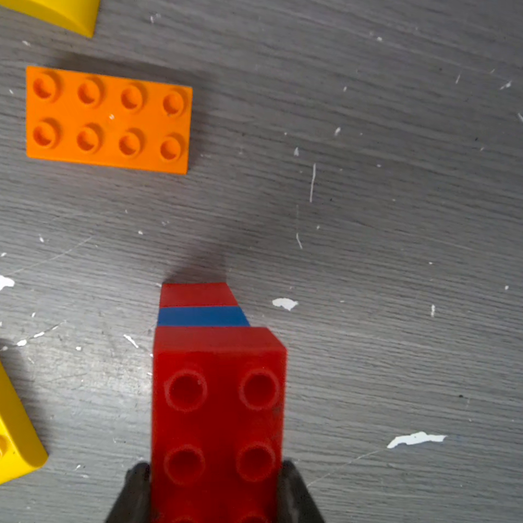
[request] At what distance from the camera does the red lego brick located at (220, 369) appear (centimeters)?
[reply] 7.9 cm
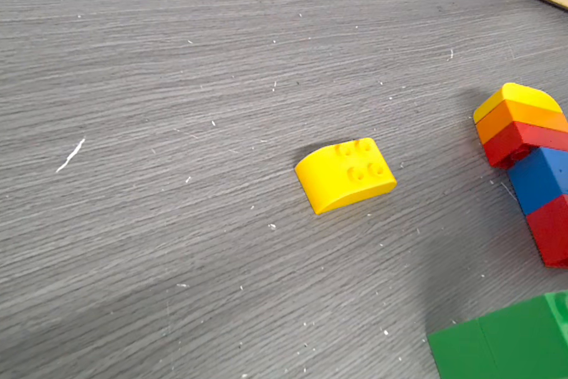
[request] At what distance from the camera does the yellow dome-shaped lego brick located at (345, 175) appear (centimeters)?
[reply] 24.8 cm
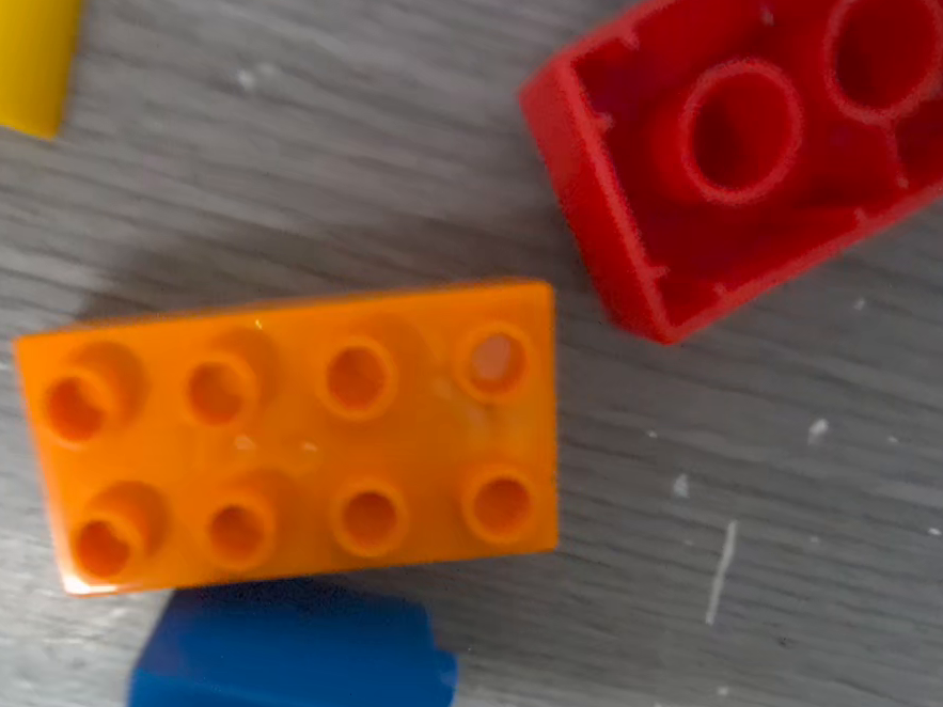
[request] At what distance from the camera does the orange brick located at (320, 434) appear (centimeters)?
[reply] 8.3 cm
